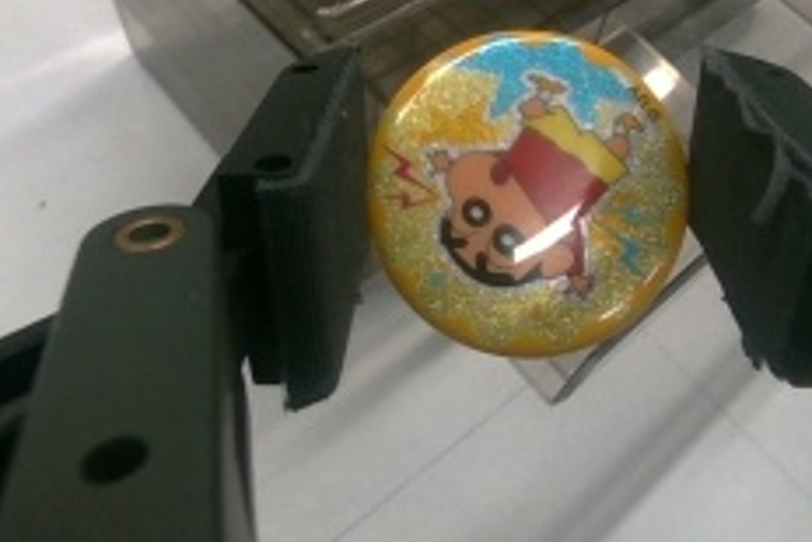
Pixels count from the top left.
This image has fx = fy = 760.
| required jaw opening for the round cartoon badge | 40 millimeters |
